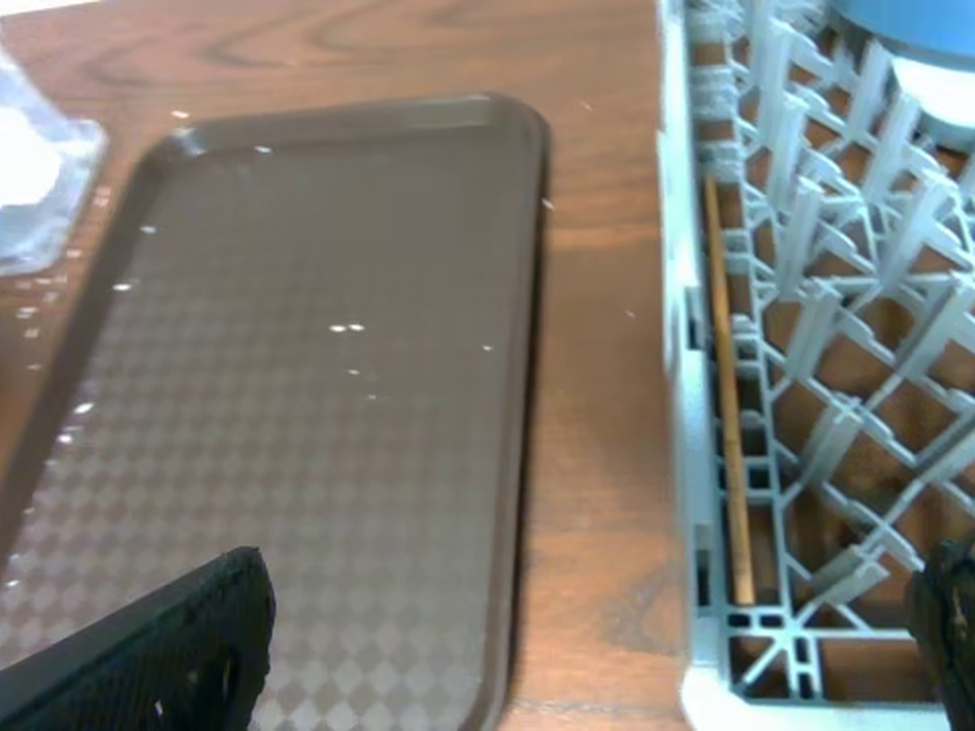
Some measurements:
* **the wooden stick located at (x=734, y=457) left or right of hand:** Right
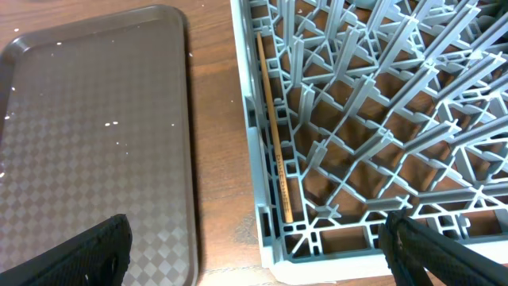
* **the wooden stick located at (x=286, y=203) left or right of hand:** Right
